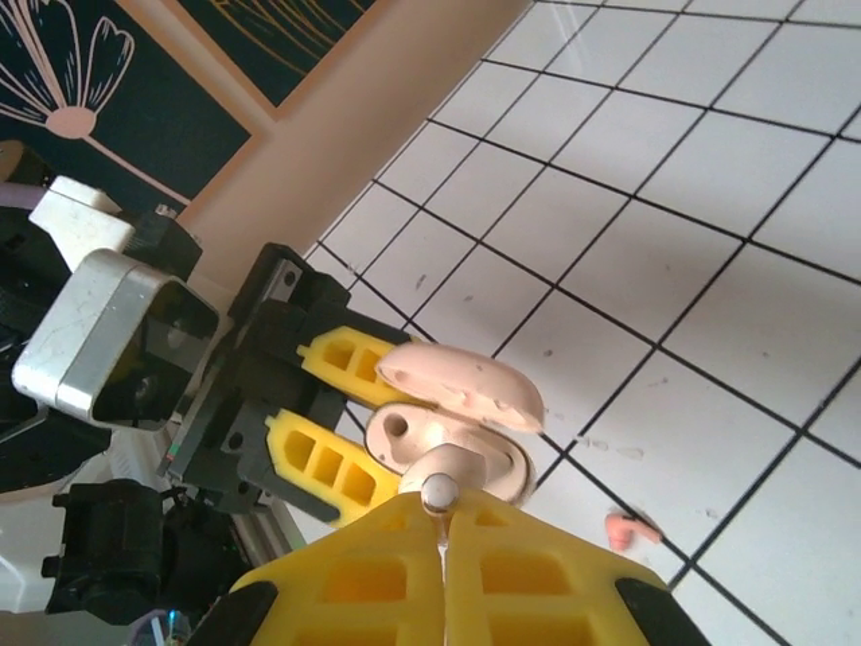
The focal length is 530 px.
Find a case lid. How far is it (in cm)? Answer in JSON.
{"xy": [464, 382], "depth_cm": 15.2}
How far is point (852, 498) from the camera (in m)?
0.28
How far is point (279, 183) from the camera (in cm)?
66.2
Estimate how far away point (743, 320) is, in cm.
35.1
